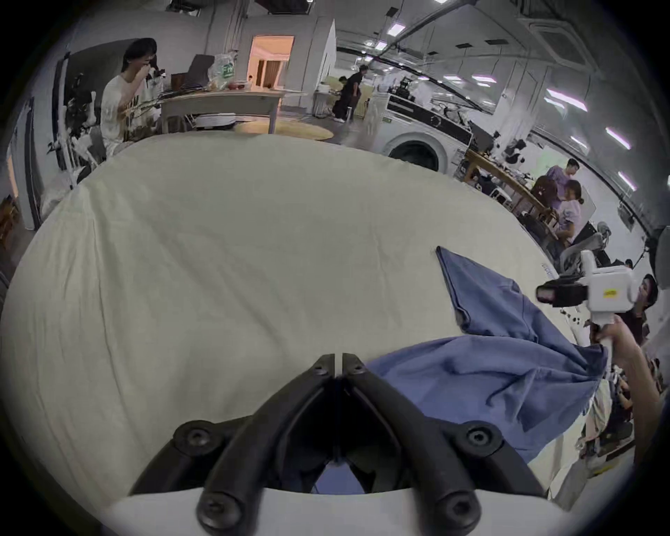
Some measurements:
### Of pixel (269, 114) and pixel (418, 332), which has the smaller depth?
Pixel (418, 332), I think.

### Of pixel (240, 196) and pixel (220, 326), which sits deeper in the scene?
The more distant is pixel (240, 196).

### Depth to pixel (381, 126), please.
It's roughly 87.7 centimeters from the lens.

### does pixel (429, 126) exceed 50 centimeters in distance from the camera
True or false?
true

### What distance is pixel (270, 296) from the camera at?
It's 19.6 centimeters away.

